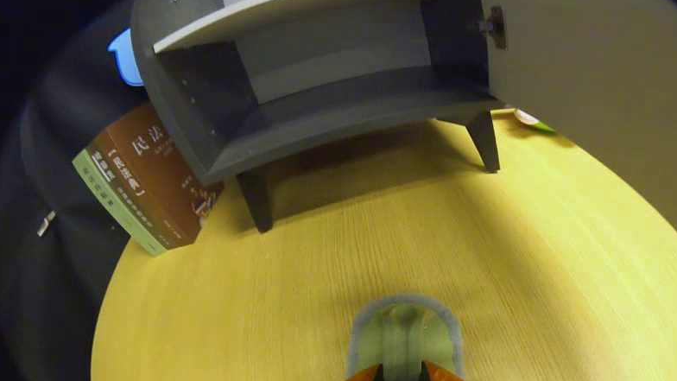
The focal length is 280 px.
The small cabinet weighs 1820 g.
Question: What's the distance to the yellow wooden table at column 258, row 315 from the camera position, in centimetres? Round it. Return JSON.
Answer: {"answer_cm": 22}

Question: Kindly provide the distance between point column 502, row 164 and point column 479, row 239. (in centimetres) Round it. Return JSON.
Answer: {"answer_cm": 13}

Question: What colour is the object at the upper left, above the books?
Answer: Bright blue

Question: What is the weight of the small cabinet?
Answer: 1820 g

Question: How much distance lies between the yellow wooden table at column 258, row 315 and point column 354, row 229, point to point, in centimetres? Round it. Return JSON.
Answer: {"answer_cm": 13}

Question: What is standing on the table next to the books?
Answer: A small dark cabinet with an open door is standing next to the books.

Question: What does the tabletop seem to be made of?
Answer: It seems to be made of wood or a wood-look material.

